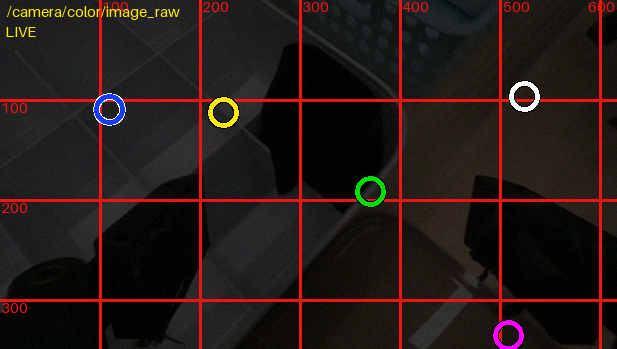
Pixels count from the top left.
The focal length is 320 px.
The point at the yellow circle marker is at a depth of 0.186 m.
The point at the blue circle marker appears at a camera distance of 0.199 m.
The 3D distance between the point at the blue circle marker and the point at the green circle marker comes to 0.171 m.
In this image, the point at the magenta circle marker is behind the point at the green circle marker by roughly 0.048 m.
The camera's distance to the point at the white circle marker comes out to 0.252 m.
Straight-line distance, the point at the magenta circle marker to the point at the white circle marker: 0.180 m.
